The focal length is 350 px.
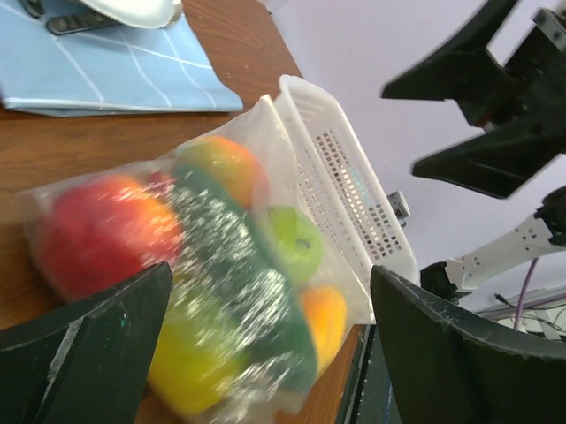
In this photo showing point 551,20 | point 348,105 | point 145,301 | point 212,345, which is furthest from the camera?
point 348,105

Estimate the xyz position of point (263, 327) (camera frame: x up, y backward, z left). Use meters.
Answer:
(-0.073, -0.225, 0.016)

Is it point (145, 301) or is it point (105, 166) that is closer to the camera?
point (145, 301)

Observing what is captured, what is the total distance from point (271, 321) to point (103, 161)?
182mm

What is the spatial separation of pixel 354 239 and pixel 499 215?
2.325 ft

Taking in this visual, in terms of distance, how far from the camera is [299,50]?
973mm

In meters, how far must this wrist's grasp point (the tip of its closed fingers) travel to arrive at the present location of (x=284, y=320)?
0.10

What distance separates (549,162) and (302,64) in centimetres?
85.6

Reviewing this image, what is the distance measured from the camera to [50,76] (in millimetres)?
248

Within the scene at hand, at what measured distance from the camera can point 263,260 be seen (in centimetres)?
24.0

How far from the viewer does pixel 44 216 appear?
197 mm

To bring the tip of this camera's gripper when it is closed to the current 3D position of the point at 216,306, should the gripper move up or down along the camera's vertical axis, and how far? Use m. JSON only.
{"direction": "down", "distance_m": 0.031}

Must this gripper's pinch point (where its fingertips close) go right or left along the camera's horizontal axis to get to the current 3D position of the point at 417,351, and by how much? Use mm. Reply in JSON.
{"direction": "right", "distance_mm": 45}

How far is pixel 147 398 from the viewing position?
222 millimetres

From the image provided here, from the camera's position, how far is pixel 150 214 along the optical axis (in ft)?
0.65

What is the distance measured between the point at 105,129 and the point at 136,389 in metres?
0.24

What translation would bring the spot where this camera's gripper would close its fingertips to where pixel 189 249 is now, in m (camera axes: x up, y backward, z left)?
(0.003, -0.060, 0.052)

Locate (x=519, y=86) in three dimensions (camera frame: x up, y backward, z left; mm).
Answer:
(102, -271, -183)

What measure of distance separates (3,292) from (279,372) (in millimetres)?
165

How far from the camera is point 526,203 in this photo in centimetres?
87.8

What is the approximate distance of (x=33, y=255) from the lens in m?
0.20

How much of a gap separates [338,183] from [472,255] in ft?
0.95

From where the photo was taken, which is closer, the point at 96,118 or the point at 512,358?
the point at 512,358

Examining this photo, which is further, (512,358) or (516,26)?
(516,26)

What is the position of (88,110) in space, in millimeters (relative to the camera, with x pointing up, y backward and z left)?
(83, -272, 159)

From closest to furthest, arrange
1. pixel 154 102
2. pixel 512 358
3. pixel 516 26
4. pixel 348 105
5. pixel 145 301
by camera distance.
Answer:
pixel 512 358 → pixel 145 301 → pixel 154 102 → pixel 516 26 → pixel 348 105

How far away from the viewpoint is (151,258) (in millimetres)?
193
